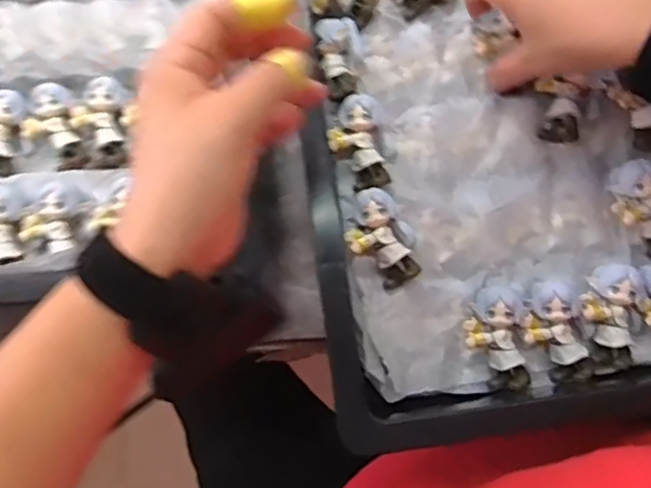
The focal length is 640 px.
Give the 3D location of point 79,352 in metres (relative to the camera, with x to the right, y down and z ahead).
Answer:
(-0.094, 0.041, 0.244)

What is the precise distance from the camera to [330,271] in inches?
14.19

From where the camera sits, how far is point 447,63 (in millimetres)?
451

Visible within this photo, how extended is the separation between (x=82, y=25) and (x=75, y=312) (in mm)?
287

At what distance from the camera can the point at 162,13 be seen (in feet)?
1.497

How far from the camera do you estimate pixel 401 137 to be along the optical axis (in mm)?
442

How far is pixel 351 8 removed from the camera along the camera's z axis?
0.448 meters

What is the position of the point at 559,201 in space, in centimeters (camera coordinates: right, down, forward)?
(15.7, -2.8, 42.8)

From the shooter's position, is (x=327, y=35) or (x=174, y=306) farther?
(x=327, y=35)

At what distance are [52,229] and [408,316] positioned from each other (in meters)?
0.231

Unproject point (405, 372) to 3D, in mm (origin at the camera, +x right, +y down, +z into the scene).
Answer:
(48, 77, 384)

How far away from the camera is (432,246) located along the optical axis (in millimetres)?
423

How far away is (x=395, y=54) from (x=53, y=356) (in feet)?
1.036

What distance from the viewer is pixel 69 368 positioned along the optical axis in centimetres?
24.5

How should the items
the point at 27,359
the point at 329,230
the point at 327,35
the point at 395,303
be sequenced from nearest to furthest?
1. the point at 27,359
2. the point at 329,230
3. the point at 395,303
4. the point at 327,35

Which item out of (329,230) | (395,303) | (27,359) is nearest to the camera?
(27,359)

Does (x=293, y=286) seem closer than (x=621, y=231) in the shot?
No

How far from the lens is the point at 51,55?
1.489 ft

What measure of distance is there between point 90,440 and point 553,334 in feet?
0.870

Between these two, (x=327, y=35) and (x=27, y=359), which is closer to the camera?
(x=27, y=359)

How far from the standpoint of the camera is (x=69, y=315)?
24.3 centimetres

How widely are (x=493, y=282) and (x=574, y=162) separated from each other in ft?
0.330

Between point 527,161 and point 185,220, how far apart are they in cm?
26.3
